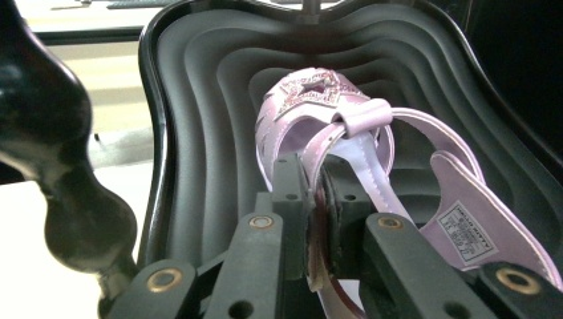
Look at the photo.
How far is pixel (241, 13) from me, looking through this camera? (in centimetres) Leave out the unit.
24.4
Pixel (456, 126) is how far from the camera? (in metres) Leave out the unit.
0.222
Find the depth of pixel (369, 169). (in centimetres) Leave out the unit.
13.0
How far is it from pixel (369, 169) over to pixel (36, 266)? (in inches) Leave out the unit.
13.1
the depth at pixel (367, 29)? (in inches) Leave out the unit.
10.2
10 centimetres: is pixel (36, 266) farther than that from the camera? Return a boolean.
true
